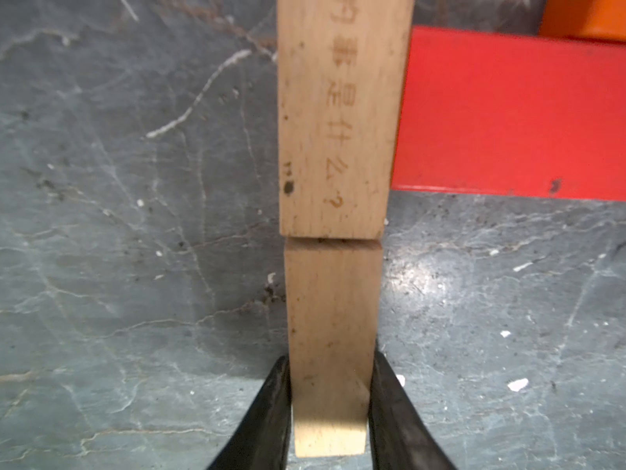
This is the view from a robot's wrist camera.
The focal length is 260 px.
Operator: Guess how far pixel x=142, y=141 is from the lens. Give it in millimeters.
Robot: 69 millimeters
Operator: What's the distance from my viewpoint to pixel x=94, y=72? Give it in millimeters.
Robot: 63 millimeters
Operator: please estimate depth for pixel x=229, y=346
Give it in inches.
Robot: 3.7 inches
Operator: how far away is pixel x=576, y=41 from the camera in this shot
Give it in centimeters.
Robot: 4.7 centimeters
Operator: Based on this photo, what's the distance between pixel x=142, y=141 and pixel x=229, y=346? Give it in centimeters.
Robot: 6.5 centimeters
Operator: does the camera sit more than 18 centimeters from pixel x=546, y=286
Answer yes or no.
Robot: no
